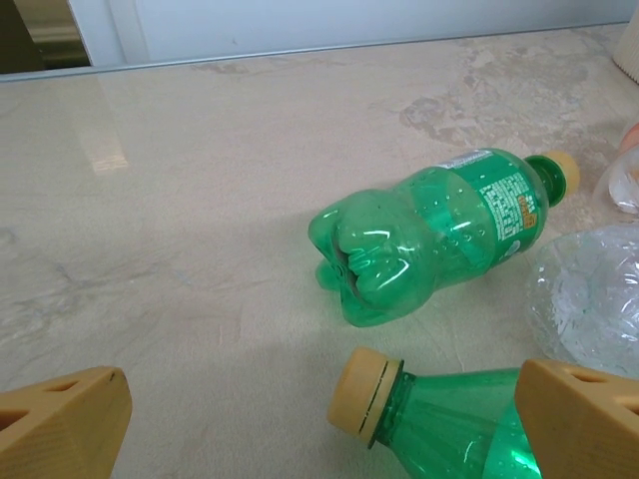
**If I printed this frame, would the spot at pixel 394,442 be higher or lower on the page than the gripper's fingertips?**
Lower.

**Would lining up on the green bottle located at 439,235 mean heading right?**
Yes.

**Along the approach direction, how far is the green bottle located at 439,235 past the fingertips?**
0.082 metres.

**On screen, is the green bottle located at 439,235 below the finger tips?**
No.

